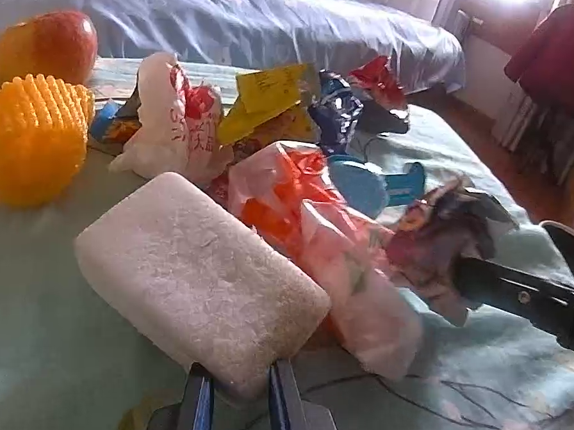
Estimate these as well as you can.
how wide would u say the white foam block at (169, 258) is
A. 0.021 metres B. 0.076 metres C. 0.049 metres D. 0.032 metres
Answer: C
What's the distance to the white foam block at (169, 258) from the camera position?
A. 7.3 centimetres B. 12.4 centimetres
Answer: B
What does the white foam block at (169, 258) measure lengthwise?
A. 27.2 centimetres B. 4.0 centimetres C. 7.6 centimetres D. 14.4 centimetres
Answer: C
